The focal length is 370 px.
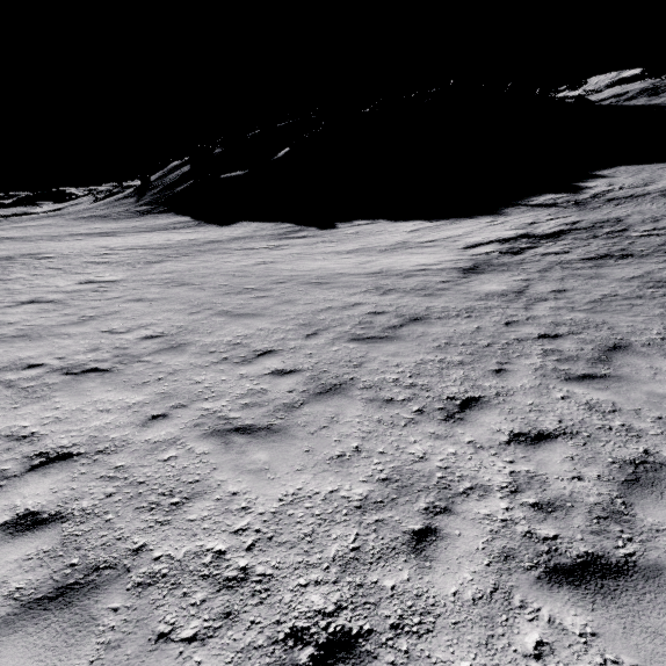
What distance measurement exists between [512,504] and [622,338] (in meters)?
6.13

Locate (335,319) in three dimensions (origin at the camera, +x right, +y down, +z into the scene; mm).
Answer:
(58, -346, 9905)

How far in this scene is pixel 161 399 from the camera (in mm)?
6026

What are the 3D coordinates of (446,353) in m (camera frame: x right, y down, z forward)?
(2.30, 0.42, 7.67)

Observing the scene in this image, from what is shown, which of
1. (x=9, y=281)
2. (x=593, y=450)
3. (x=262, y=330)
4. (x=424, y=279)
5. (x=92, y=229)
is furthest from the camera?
(x=92, y=229)

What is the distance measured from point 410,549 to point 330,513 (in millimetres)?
851

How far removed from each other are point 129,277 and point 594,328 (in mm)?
16837

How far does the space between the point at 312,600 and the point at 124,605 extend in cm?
151

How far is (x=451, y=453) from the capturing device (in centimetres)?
476

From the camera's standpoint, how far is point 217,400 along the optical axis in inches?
236

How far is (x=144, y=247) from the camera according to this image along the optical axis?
1022 inches

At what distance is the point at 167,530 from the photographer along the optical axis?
3.55 metres

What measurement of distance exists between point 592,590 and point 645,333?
7.24 meters

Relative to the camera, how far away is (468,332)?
28.6 feet

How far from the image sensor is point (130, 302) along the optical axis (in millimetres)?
12159

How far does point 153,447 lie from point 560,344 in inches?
311

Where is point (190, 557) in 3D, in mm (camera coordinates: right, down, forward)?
(-1301, 2049, 3264)

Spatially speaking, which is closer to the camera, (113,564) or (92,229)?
(113,564)

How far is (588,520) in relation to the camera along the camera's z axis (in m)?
3.74

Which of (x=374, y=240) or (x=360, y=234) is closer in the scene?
(x=374, y=240)

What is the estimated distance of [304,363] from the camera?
7.33 meters

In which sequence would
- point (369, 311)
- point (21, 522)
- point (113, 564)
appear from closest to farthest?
point (113, 564), point (21, 522), point (369, 311)

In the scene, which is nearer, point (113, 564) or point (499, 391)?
point (113, 564)
